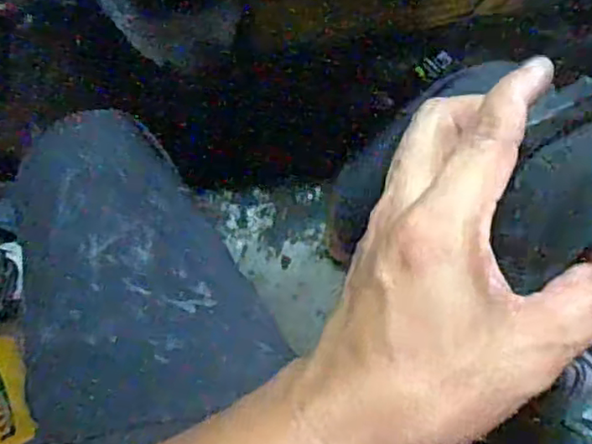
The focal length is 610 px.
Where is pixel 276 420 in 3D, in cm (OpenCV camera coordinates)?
(-0.9, 7.5, 25.4)

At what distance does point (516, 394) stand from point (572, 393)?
0.05 meters

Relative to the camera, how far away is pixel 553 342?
0.756 feet

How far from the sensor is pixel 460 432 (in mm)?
231

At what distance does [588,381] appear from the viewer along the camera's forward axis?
0.854ft

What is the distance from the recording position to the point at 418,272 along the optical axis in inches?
8.46

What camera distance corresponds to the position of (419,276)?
0.707 feet

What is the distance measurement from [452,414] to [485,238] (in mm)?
62

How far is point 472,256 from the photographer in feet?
0.71

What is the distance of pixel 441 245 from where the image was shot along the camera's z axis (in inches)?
8.41

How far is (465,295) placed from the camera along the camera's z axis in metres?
0.22

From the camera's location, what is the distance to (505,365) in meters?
0.22

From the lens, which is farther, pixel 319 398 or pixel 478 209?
pixel 319 398

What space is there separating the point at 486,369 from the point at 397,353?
0.098 feet

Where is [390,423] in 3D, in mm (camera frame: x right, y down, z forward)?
(32, 68, 231)

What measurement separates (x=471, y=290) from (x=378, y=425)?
5.9 cm

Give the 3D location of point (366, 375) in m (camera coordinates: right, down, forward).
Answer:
(0.024, 0.053, 0.233)

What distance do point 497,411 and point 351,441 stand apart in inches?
2.04

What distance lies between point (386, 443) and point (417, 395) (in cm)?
2.1
